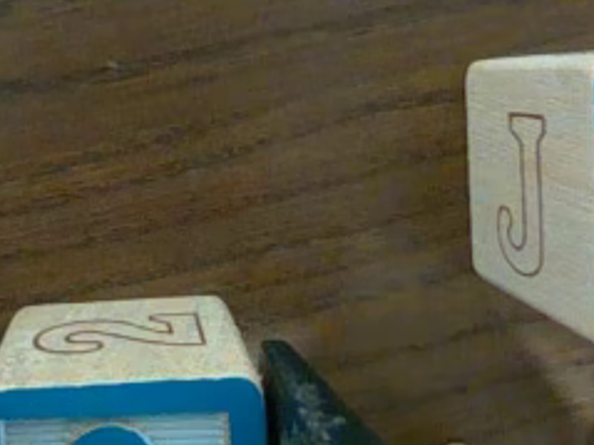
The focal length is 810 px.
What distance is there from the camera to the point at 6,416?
0.08 m

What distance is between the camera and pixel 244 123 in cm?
11.0

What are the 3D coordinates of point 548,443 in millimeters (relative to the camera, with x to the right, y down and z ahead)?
(33, 30, 127)

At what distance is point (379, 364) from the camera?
4.72 inches

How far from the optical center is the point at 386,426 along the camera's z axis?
0.12 metres

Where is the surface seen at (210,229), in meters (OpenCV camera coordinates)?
(-0.012, 0.001, 0.112)

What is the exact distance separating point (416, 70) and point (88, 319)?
0.06m

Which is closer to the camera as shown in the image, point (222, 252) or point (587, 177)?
point (587, 177)

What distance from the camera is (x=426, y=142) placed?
0.12 meters

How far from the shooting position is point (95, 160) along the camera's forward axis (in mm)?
107

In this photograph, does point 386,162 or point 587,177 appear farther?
point 386,162

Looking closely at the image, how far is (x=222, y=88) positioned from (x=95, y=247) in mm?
28

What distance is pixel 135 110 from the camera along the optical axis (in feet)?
0.35

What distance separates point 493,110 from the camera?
10.7 centimetres

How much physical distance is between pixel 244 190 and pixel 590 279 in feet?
0.14

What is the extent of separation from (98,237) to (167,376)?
0.03 m

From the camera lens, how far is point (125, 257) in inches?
4.32

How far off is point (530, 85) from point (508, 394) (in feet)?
0.16

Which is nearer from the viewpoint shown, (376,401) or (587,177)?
(587,177)

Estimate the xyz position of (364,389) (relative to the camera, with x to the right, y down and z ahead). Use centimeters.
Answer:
(0.8, 2.3, 12.0)
